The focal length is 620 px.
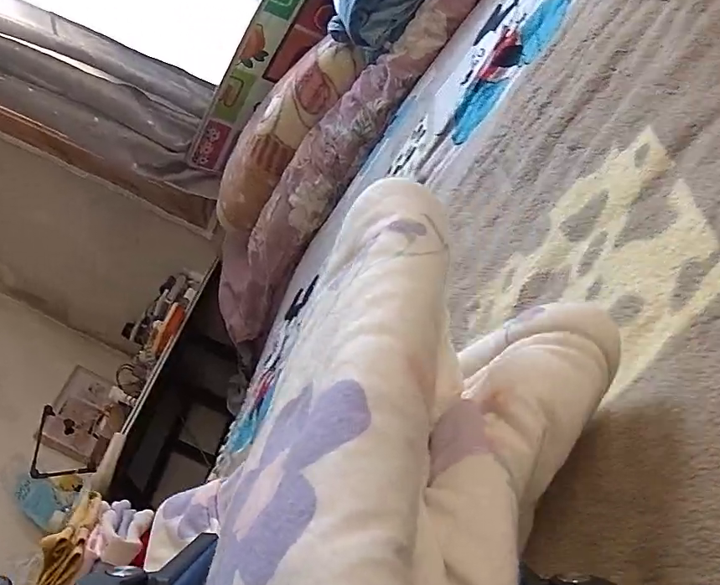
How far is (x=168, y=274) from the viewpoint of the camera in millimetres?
2171

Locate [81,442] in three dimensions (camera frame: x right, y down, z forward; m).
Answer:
(-0.959, 0.490, 1.953)

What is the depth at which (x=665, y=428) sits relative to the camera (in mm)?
154

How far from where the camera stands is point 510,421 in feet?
0.447

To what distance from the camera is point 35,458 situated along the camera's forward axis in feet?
5.939

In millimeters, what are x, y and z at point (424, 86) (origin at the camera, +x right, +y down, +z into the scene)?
(108, -351, 1017)

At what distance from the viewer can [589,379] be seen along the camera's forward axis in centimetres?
14.6

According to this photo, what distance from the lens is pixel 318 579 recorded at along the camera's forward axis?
0.087 metres

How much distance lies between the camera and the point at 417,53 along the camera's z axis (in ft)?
3.578

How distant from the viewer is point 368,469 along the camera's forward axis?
0.101m

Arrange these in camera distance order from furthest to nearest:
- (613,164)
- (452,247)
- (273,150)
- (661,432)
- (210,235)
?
(210,235), (273,150), (452,247), (613,164), (661,432)

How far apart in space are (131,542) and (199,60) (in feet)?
5.111

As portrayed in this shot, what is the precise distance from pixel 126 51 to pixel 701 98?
1740 millimetres

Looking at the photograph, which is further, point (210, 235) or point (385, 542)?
point (210, 235)

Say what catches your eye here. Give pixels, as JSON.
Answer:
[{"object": "dark shelf", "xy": [180, 372]}]

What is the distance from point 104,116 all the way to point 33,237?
0.715 metres

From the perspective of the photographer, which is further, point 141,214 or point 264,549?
point 141,214

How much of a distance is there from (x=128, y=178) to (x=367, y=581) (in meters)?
2.057
